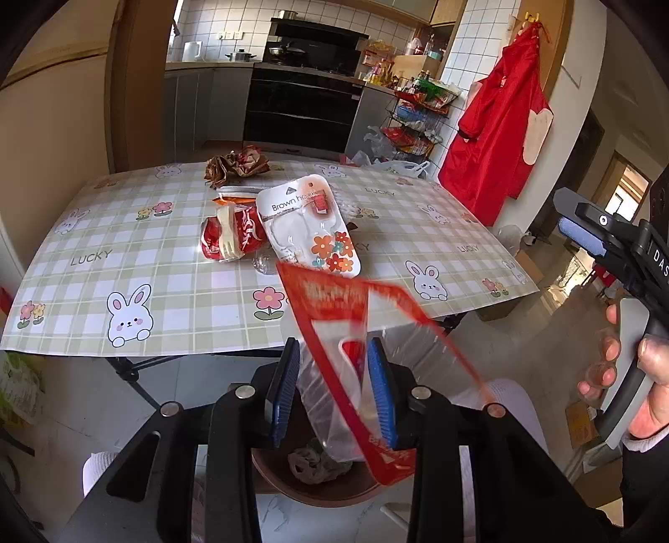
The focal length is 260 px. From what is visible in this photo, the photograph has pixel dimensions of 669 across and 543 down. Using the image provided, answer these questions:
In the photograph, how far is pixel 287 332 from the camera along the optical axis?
1.002 feet

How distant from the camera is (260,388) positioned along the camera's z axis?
8.0 cm

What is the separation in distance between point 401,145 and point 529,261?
1117mm

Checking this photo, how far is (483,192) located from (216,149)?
193.7cm

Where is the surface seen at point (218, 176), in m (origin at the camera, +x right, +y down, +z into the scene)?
(-0.246, -0.219, 0.484)

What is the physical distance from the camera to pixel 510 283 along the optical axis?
53.1 centimetres

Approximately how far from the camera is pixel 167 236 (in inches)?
14.51

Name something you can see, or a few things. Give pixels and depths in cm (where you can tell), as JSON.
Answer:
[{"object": "red-and-clear plastic wrapper", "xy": [368, 334]}, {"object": "crumpled brown-and-red foil wad", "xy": [238, 165], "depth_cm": 51.3}, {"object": "plastic fork", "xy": [228, 247], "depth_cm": 31.2}, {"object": "brown bin", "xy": [335, 489], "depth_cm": 30.0}]

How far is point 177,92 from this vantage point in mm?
939

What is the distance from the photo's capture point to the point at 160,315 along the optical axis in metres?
0.269

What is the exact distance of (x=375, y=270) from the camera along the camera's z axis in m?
0.429

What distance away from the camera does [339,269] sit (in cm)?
37.3

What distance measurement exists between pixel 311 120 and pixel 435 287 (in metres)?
1.985

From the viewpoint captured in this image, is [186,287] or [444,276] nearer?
[186,287]

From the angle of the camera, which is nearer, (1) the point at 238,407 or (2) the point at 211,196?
(1) the point at 238,407

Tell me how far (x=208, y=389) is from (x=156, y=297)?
49.7 centimetres

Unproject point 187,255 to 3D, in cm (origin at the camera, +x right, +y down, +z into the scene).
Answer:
(-22.5, -3.5, 35.1)

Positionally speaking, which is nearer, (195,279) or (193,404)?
(195,279)
